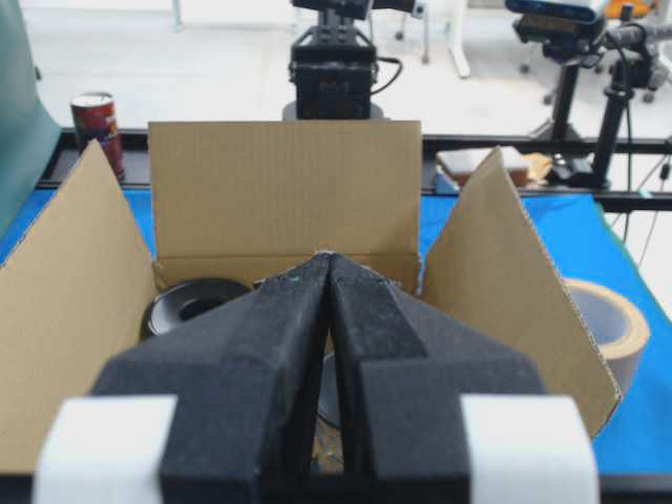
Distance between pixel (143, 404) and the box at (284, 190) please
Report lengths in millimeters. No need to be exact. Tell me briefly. 415 millimetres or so.
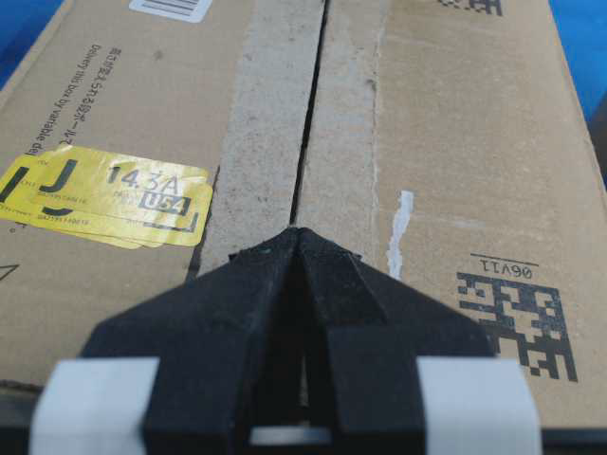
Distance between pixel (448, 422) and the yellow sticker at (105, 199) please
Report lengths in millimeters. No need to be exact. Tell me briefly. 129 millimetres or so.
